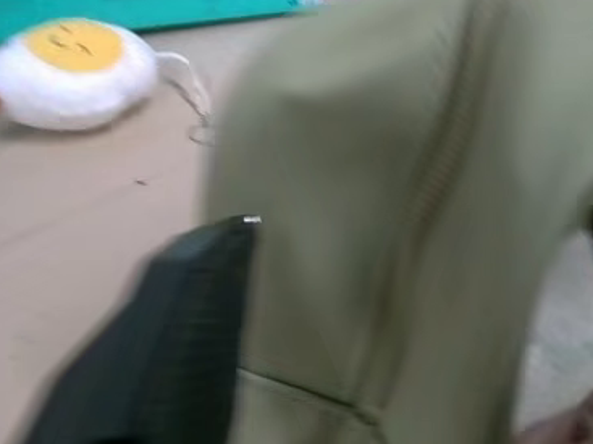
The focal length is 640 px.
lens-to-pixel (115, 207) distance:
298 millimeters
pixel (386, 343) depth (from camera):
116 millimeters
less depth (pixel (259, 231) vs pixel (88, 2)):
pixel (259, 231)
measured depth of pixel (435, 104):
98 millimeters
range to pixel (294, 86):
103 millimeters
